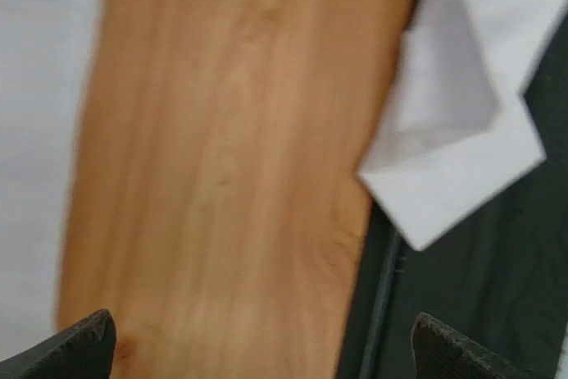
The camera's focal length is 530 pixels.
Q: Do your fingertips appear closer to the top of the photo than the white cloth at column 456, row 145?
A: no
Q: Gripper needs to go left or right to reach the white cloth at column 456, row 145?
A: right
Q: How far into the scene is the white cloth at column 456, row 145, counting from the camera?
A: 27.7 centimeters
